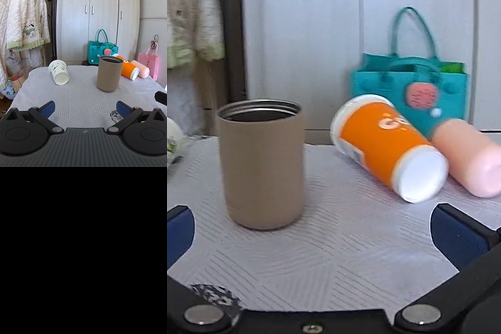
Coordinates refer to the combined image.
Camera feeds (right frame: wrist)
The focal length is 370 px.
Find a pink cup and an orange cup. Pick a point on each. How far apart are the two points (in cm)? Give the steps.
Pink cup: at (472, 158), depth ≈ 35.1 cm
Orange cup: at (385, 153), depth ≈ 36.9 cm
Gap in the image plane ≈ 9.0 cm
Depth gap = 36.9 - 35.1 = 1.8 cm
Straight-line distance = sqrt(gap in the image plane^2 + depth gap^2) = sqrt(9.0^2 + 1.8^2) = 9.2 cm
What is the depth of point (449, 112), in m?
0.880
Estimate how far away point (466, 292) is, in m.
0.060
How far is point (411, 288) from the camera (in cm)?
23.8
